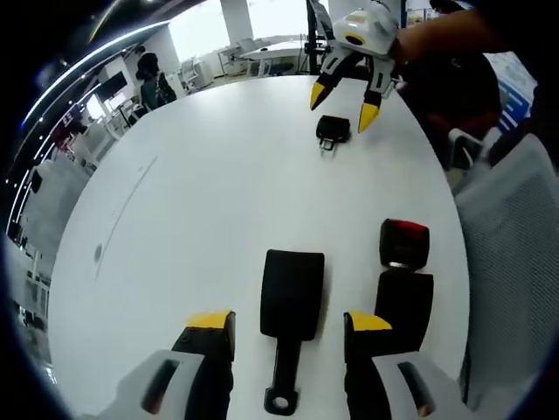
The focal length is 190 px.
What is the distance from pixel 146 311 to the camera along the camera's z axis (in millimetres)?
164

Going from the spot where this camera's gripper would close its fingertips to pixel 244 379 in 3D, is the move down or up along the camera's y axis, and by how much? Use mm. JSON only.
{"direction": "down", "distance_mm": 87}

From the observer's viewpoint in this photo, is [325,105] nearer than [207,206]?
No

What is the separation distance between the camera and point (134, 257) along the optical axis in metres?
0.204

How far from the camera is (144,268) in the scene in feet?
0.637

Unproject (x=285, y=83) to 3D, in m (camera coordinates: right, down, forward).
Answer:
(-0.010, -0.423, 0.441)

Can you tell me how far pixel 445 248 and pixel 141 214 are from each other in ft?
1.479

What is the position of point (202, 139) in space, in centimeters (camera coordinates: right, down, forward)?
(-17.7, -17.3, 32.1)

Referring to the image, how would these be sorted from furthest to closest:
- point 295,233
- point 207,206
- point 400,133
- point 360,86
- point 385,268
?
1. point 360,86
2. point 400,133
3. point 207,206
4. point 295,233
5. point 385,268

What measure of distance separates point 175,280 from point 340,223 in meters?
0.200

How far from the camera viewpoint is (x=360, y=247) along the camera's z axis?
0.585ft

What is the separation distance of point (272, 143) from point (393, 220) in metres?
0.215

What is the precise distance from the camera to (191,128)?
1.191 feet

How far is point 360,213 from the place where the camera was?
19.6 cm

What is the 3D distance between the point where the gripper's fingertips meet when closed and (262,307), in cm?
3.3

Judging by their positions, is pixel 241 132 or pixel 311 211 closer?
pixel 311 211

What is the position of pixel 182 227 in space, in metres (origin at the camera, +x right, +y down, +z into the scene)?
(-0.142, 0.004, 0.218)

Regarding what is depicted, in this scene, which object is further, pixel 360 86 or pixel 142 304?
pixel 360 86

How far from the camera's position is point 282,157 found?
0.255 m

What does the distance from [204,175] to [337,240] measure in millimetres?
217

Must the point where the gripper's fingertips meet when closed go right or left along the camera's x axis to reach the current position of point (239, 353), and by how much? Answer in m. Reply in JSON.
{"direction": "left", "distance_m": 0.050}

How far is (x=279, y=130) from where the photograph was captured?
294mm

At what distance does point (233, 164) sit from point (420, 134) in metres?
0.357

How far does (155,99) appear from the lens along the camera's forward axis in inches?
60.90

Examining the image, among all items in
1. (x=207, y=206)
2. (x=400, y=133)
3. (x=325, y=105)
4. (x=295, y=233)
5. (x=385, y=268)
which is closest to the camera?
(x=385, y=268)

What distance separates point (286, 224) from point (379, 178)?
0.139 m

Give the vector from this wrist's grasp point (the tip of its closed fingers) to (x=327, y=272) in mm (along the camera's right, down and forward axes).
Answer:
(34, -12, 55)
